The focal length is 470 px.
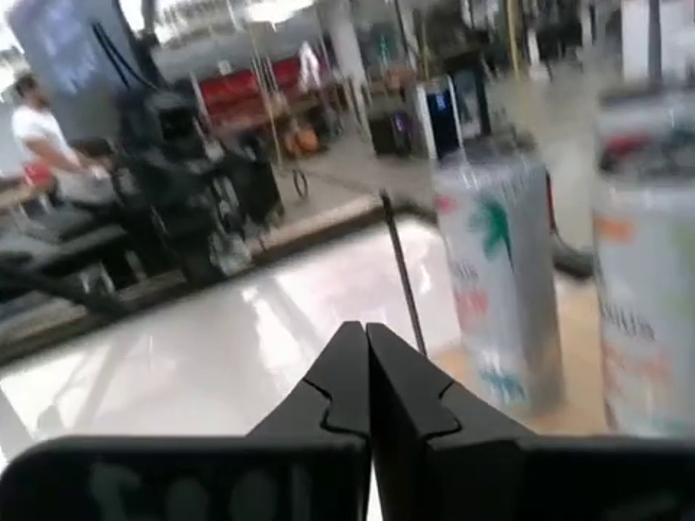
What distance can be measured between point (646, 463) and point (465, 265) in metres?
0.249

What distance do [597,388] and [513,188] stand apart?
0.491 ft

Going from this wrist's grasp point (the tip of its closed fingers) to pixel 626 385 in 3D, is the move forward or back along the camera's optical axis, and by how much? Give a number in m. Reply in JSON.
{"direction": "forward", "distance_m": 0.107}

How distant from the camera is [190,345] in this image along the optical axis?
23.30 inches

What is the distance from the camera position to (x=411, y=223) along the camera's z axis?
83.0cm

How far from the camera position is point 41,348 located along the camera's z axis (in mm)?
684

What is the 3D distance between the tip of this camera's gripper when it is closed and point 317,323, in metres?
0.469

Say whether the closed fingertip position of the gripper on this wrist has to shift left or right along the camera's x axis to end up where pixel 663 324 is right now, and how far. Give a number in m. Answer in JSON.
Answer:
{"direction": "right", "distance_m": 0.120}

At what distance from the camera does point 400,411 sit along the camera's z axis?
72mm

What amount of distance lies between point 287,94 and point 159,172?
3.869 m

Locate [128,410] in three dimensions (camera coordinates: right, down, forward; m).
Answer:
(-0.232, 0.158, 0.481)

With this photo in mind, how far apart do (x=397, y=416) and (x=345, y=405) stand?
11 millimetres

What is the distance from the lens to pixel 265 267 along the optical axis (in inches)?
31.32

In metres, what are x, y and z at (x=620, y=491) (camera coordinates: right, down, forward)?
(0.020, 0.017, 0.036)

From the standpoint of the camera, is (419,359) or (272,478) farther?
(419,359)

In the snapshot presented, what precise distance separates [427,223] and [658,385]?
619 mm

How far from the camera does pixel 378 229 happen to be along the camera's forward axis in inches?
33.25

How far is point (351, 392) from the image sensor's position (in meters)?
0.071

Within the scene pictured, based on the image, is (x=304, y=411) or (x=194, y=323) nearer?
(x=304, y=411)

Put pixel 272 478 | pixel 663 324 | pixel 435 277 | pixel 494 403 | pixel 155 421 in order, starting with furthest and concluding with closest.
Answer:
1. pixel 435 277
2. pixel 155 421
3. pixel 494 403
4. pixel 663 324
5. pixel 272 478

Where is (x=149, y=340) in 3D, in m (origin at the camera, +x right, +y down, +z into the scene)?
(-0.271, 0.110, 0.626)

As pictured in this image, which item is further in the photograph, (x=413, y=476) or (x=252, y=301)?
(x=252, y=301)

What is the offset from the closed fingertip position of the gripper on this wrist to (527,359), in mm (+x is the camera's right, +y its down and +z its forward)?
(100, 39, 169)

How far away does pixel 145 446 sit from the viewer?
3.4 centimetres

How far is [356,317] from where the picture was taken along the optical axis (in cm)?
56.4

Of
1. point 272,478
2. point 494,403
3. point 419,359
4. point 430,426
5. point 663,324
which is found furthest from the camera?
point 494,403
